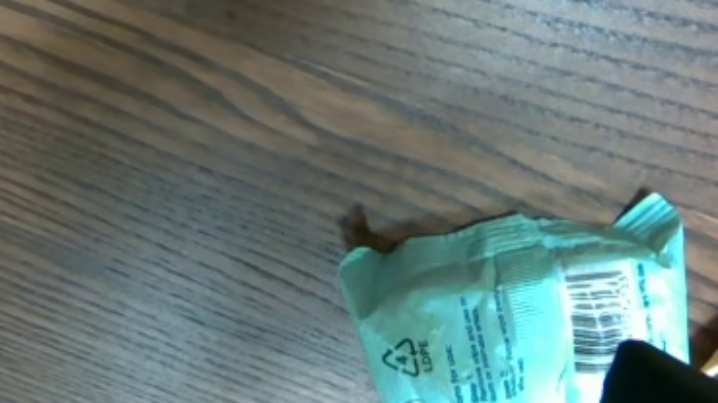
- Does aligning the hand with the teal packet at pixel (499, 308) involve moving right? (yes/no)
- Yes
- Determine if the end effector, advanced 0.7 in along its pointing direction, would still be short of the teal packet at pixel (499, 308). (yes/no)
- Yes
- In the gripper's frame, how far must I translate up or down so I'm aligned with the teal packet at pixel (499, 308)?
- Down 1.0 in
